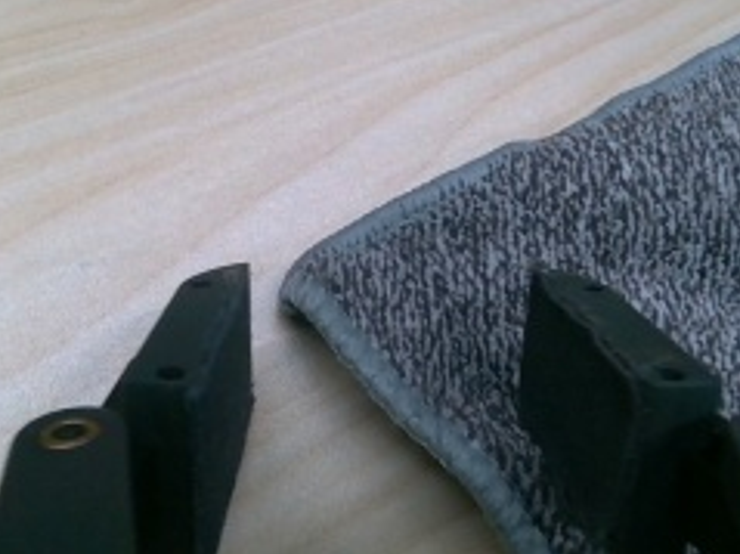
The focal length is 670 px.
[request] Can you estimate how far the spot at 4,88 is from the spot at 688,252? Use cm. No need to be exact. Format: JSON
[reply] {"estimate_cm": 13}
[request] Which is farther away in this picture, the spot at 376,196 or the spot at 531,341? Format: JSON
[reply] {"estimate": "spot at 376,196"}
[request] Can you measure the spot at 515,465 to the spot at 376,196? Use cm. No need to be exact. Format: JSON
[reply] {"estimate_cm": 6}
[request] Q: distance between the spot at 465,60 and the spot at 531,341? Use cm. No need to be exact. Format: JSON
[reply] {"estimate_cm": 8}
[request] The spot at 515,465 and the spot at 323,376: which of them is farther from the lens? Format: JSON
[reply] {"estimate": "spot at 323,376"}
